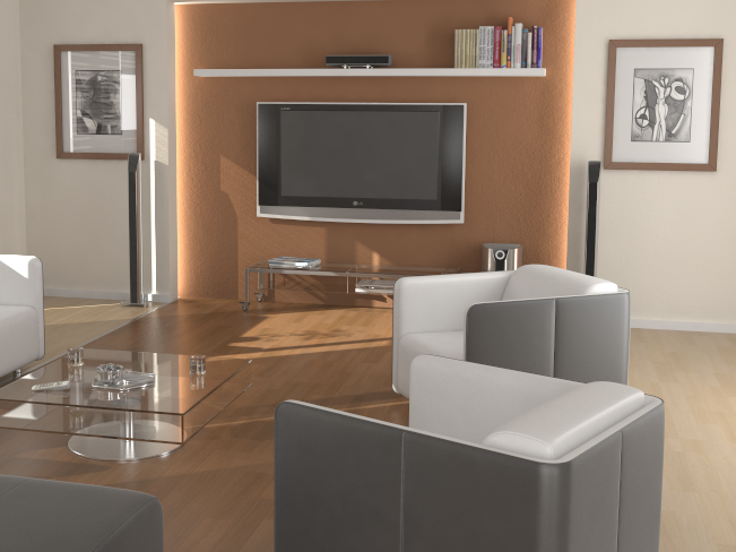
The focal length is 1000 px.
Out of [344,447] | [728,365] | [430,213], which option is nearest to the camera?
[344,447]

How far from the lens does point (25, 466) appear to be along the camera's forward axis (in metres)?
4.22

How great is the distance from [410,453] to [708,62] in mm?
4983

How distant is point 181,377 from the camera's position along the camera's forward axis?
14.9 feet

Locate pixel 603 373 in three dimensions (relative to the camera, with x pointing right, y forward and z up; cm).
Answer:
(110, 479, -46)

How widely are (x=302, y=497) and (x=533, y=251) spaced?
4787 millimetres

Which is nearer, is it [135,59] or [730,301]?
[730,301]

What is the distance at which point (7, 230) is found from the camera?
302 inches

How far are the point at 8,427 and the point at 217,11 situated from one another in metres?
4.37

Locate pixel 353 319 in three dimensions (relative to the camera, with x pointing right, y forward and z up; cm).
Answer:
(-11, 726, -31)

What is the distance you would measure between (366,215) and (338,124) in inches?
28.1

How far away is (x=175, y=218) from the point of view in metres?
7.82

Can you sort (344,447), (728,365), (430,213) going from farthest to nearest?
(430,213) → (728,365) → (344,447)

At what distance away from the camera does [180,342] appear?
648cm

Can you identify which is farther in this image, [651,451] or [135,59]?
[135,59]

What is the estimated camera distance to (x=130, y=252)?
754cm

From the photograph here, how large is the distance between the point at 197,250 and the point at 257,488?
415cm

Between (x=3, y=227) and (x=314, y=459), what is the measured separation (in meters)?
5.49

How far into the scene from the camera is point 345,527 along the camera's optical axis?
2862 millimetres

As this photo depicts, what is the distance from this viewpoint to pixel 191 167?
7.85 metres

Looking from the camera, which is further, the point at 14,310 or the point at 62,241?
the point at 62,241

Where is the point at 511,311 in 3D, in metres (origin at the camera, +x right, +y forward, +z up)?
(0.64, 4.53, -0.16)

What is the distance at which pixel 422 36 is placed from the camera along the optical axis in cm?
735
